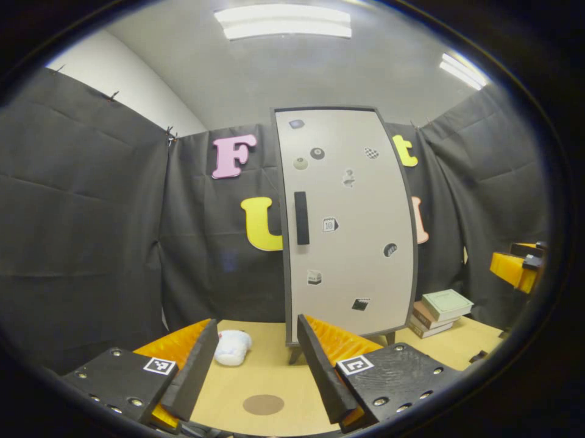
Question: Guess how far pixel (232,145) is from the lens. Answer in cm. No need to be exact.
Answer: about 120 centimeters

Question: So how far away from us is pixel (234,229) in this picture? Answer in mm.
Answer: about 1043 millimeters

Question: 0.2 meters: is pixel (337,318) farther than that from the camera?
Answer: yes

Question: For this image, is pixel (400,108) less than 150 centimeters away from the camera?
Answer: no

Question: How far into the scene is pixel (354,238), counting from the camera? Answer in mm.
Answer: about 493 millimeters

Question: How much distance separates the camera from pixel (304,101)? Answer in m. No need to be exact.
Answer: about 2.26 meters

